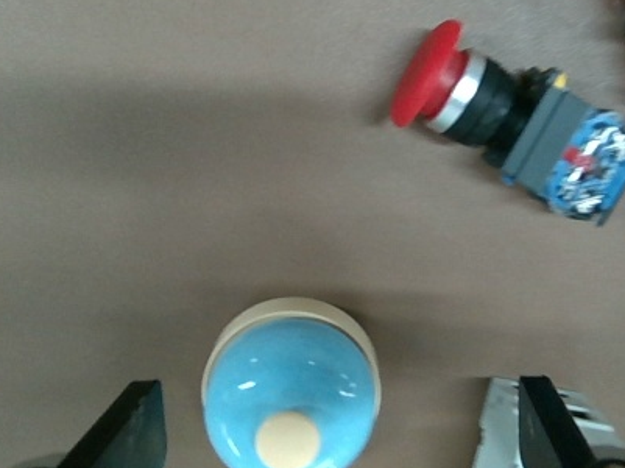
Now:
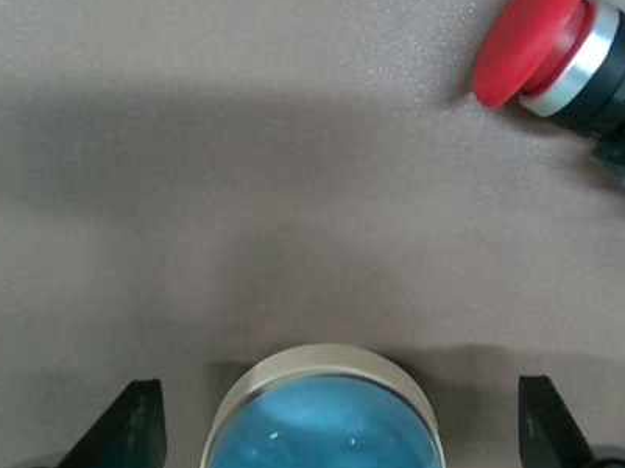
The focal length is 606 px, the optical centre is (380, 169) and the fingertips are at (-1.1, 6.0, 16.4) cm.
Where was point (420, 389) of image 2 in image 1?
[361, 328]
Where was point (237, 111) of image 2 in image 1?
[225, 125]
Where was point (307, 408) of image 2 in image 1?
[279, 342]
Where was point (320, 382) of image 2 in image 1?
[288, 324]
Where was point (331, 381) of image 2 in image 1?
[296, 323]
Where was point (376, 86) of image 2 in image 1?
[325, 109]
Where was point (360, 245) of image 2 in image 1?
[317, 224]
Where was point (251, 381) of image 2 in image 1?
[240, 322]
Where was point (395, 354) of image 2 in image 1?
[344, 302]
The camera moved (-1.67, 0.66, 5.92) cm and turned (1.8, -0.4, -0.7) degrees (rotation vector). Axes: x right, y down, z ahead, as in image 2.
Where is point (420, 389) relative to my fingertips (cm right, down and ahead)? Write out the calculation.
Match in image 1: (361, 328)
Lens distortion: small
Corrected for the turn = (361, 328) rotated by (-1.8, 0.4, 0.7) degrees = (363, 348)
Disparity in x = 363 − 420 = -57 px
Pixels from centre = 363 − 380 = -17 px
Depth = (focal length × move right − pixels from centre × move ahead) / disparity = (606 × (-1.67) − (-17) × 5.92) / (-57) = (-1012.02 − (-100.64)) / (-57) = -911.38 / (-57) = 16.0 cm
Right of the camera = (x − centre x) × depth / focal length = (420 − 380) × 16.0 / 606 = 1.1 cm
Down from the camera = (y − centre y) × depth / focal length = (389 − 169) × 16.0 / 606 = 5.8 cm
From the fingertips = (right, down, depth) − fingertips = (1.1, 5.8, 16.0) − (-1.1, 6.0, 16.4) = (2.2, -0.2, -0.4) cm
If I closed now, would that point be between the fingertips? maybe
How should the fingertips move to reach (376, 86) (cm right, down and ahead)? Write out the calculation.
Match in image 1: (325, 109)
Lens distortion: small
Corrected for the turn = (325, 109) rotated by (-1.8, 0.4, 0.7) degrees = (330, 128)
Disparity in x = 330 − 376 = -46 px
Pixels from centre = 330 − 380 = -50 px
Depth = (focal length × move right − pixels from centre × move ahead) / disparity = (606 × (-1.67) − (-50) × 5.92) / (-46) = (-1012.02 − (-296)) / (-46) = -716.02 / (-46) = 15.6 cm
Right of the camera = (x − centre x) × depth / focal length = (376 − 380) × 15.6 / 606 = -0.1 cm
Down from the camera = (y − centre y) × depth / focal length = (86 − 169) × 15.6 / 606 = -2.1 cm
From the fingertips = (right, down, depth) − fingertips = (-0.1, -2.1, 15.6) − (-1.1, 6.0, 16.4) = (1.0, -8.1, -0.8) cm
If I closed now, would that point be between the fingertips? no
